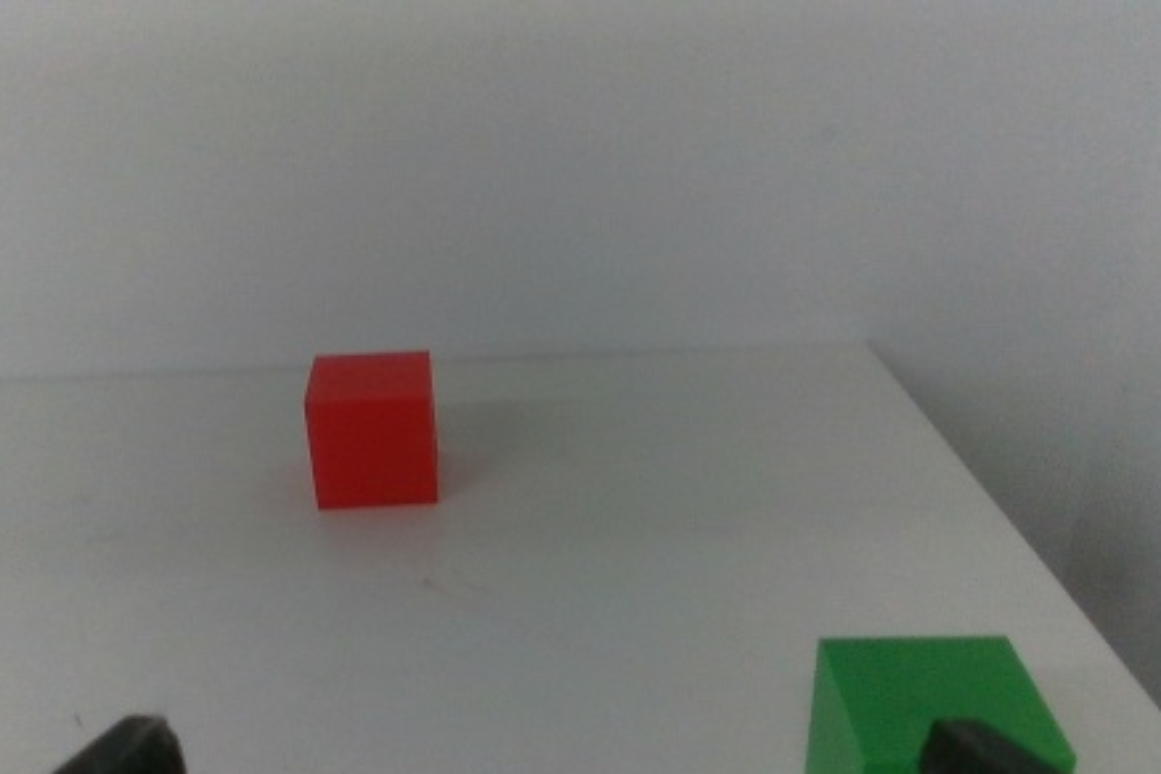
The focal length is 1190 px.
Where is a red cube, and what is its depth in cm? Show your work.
Position in the image: (369, 388)
Edge pixels: (366, 356), (375, 504)
Size in pixels = √((375 − 366)² + (504 − 356)²) = 148 px
True size ≈ 6.5 cm
Depth = focal length × true size / size in pixels = 1190 × 6.5 / 148 = 52.3 cm
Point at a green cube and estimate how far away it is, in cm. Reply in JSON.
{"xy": [899, 685], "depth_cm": 30.7}
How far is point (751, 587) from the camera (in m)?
0.444
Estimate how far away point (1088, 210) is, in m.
0.623
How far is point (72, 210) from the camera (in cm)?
60.1
